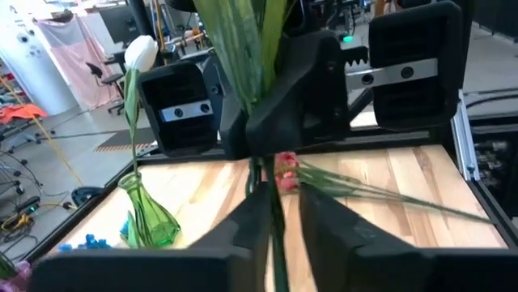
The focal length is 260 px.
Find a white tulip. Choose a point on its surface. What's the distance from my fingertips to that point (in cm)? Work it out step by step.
Where the fingertips would meet: pixel (285, 194), depth ≈ 11.0 cm
White tulip: pixel (142, 49), depth ≈ 34.0 cm
Forward = object depth − fingertip depth = 34.0 − 11.0 = 23.0 cm
Right of the fingertips ≈ -16.5 cm
Down from the fingertips ≈ -14.9 cm
Distance = √(forward² + right² + down²) = √(23.0² + (-16.5)² + (-14.9)²) = 32.0 cm
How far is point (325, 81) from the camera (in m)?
0.135
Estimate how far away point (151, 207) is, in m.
0.429
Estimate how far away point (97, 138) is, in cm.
373.1
